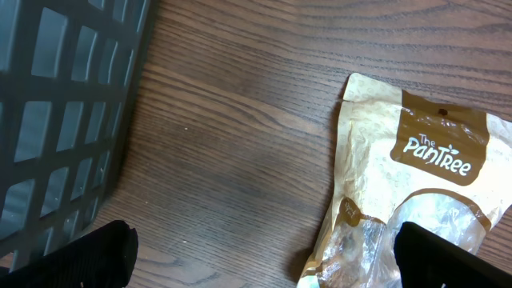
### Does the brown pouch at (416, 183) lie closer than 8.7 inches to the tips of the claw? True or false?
True

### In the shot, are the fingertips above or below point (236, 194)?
Below

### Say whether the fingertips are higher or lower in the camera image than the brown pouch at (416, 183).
Lower

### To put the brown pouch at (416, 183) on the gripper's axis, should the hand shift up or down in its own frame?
Down

